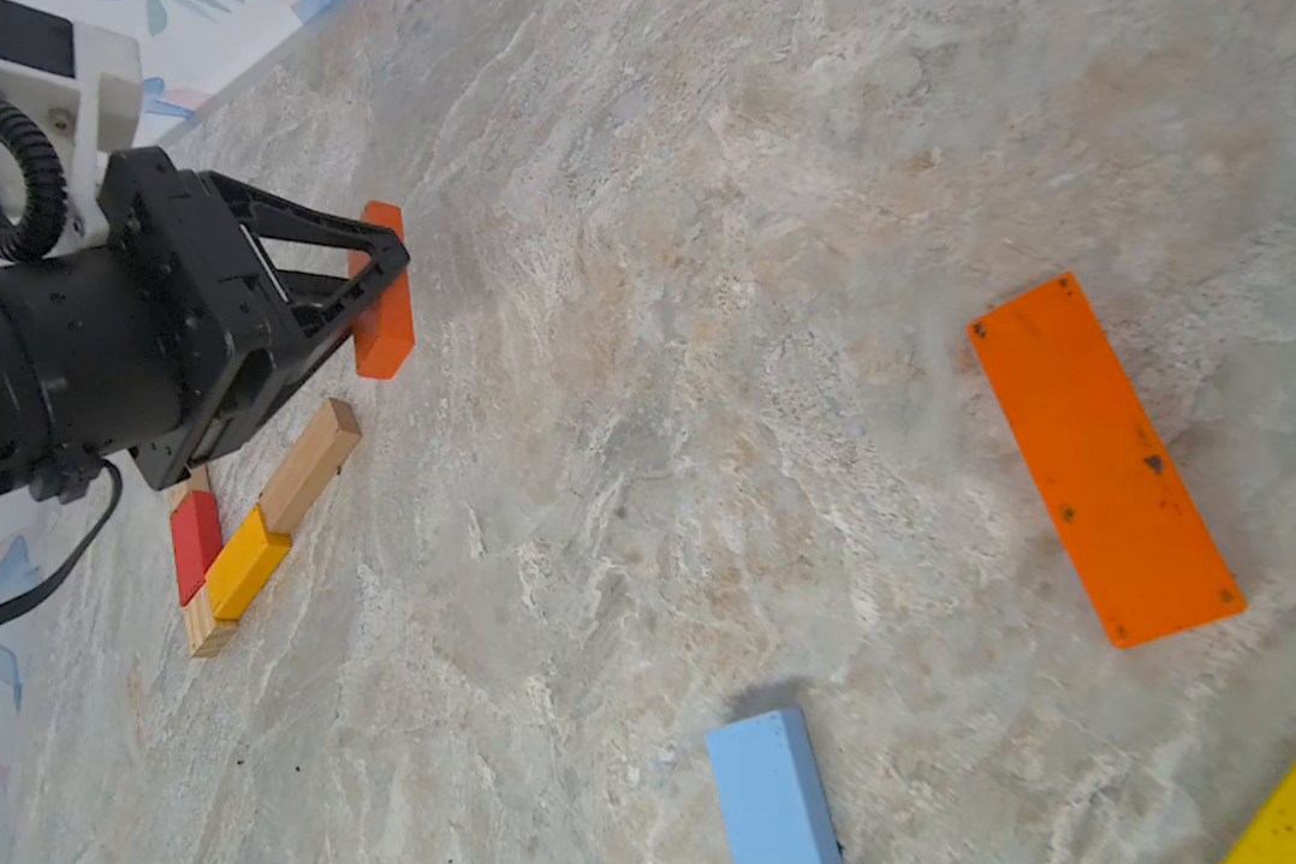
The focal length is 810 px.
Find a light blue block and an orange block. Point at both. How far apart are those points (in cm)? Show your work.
Light blue block: pixel (764, 764), depth ≈ 24.6 cm
Orange block: pixel (1157, 579), depth ≈ 19.7 cm
Difference across the image ≈ 10.6 cm
Depth difference = 24.6 − 19.7 = 4.9 cm
Total distance = √(difference across the image² + depth difference²) = √(10.6² + 4.9²) = 11.7 cm
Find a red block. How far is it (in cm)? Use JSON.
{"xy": [195, 524], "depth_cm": 48.3}
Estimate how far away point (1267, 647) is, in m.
0.193
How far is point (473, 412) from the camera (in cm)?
37.4
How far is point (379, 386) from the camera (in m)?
0.420
